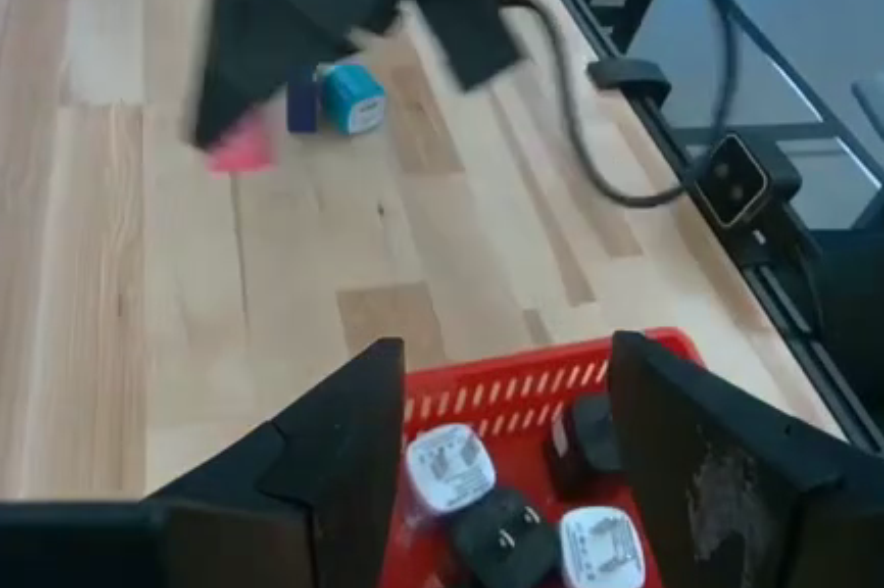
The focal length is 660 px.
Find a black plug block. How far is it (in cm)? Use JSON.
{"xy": [501, 533], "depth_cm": 22.8}
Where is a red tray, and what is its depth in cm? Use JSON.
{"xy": [505, 393], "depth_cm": 26.3}
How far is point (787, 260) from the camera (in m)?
0.37
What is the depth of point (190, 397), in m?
0.28
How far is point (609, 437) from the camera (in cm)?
26.0
